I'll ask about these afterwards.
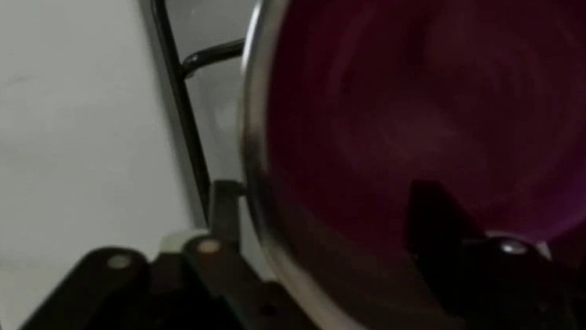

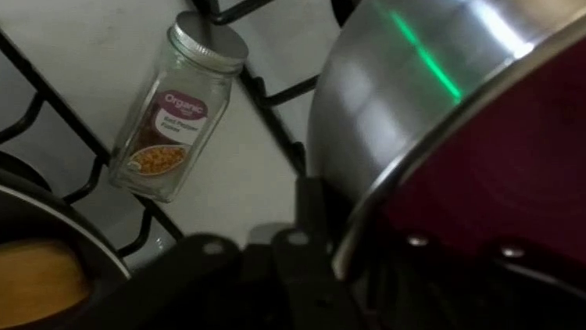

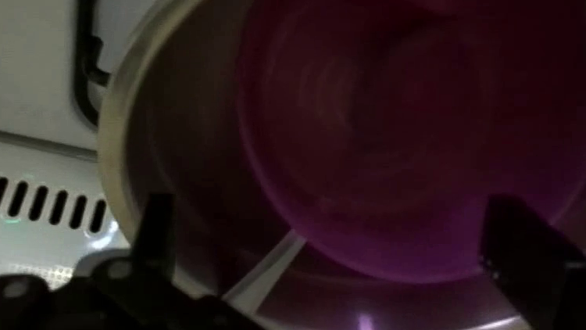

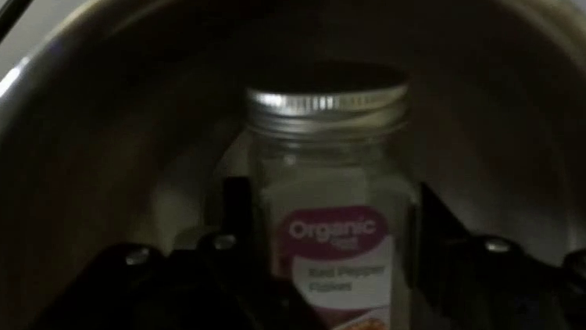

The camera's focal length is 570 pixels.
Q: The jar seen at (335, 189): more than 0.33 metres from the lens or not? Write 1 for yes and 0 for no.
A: 0
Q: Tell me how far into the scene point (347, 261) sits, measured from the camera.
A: Close to 0.142 metres.
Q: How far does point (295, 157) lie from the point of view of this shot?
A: 0.138 metres or so.
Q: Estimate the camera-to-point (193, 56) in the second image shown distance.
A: The camera is 0.280 metres from point (193, 56) in the second image shown.
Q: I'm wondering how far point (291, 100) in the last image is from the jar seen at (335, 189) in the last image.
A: About 0.024 metres.
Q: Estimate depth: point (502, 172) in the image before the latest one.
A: Roughly 0.209 metres.
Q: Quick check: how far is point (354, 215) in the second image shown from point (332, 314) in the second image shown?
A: The distance is about 0.043 metres.
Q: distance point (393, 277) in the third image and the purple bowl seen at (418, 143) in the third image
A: Straight line: 0.048 metres.
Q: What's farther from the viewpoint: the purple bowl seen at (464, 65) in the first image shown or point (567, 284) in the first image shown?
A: The purple bowl seen at (464, 65) in the first image shown is further.
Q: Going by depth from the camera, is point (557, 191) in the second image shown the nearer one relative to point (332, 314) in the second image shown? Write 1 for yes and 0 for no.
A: 0
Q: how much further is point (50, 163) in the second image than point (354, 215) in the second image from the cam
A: Point (50, 163) in the second image sits 0.248 metres further back.
